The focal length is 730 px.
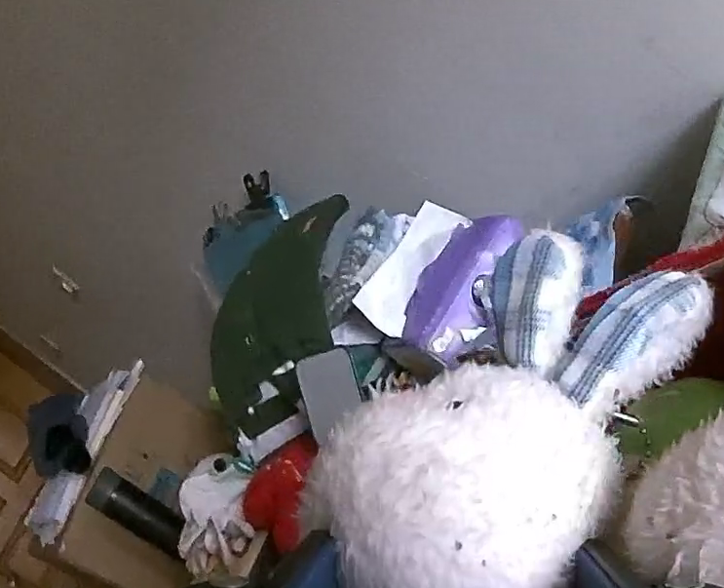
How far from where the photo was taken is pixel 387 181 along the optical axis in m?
0.881

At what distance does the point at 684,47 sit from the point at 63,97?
0.921 m

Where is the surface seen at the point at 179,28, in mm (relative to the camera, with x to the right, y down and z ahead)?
(-231, -328, 841)

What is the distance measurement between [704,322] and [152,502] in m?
0.898

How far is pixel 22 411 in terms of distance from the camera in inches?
94.40

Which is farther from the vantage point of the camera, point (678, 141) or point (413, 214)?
point (413, 214)

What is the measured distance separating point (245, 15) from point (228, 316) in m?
0.338

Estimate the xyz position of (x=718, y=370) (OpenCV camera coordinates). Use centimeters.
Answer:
(11.6, 2.3, 21.7)

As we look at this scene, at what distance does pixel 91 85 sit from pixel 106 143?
0.123 meters

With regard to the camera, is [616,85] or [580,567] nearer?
[580,567]

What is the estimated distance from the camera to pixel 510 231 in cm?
64.4

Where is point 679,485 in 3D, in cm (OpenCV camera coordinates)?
(5.7, 3.4, 12.0)

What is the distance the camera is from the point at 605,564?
4.23 inches

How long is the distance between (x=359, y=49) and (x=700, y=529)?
702mm

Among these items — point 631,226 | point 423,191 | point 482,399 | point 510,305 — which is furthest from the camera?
point 423,191

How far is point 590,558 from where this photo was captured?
112mm

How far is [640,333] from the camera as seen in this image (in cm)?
14.9

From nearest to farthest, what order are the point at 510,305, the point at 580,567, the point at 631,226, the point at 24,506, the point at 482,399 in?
the point at 580,567, the point at 482,399, the point at 510,305, the point at 631,226, the point at 24,506

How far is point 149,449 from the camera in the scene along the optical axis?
1184 mm

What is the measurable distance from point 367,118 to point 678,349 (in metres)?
0.698

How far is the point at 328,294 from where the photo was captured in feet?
2.287

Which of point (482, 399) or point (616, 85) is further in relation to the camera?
point (616, 85)

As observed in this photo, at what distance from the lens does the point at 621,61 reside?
59.9 centimetres
